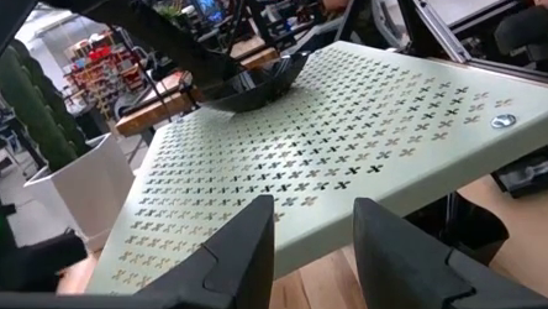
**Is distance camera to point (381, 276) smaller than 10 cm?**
yes

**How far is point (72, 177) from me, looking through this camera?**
approximately 58.9 cm

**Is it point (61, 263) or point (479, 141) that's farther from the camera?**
point (61, 263)

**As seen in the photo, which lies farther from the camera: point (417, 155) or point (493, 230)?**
point (493, 230)

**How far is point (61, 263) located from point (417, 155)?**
approximately 31.5 cm

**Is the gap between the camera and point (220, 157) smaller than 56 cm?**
yes

